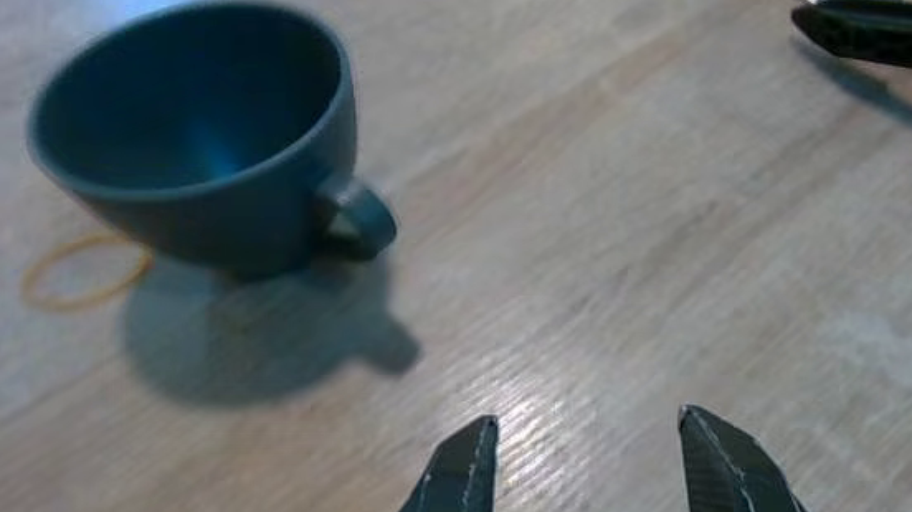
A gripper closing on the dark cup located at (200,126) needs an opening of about 3.4 in.
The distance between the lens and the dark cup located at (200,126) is 9.6 in.
